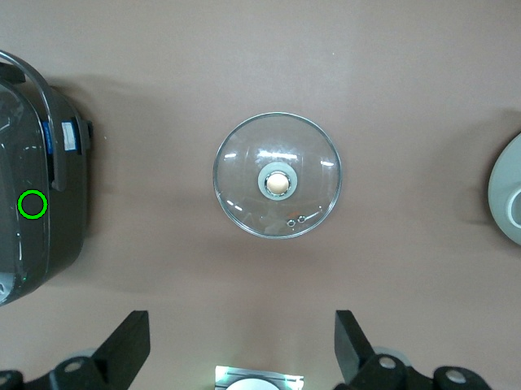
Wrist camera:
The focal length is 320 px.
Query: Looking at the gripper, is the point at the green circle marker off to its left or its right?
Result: left
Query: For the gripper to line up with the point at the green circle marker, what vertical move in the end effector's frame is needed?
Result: 2.9 centimeters up
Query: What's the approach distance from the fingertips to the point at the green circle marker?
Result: 28.1 centimeters
